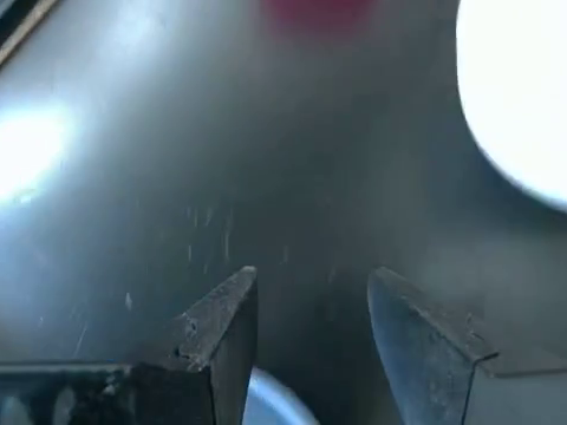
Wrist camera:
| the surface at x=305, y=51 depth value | 261 mm |
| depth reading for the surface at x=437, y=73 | 237 mm |
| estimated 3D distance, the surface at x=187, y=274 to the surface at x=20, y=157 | 175 mm |
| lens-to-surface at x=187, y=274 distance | 246 mm |
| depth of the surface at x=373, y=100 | 243 mm |
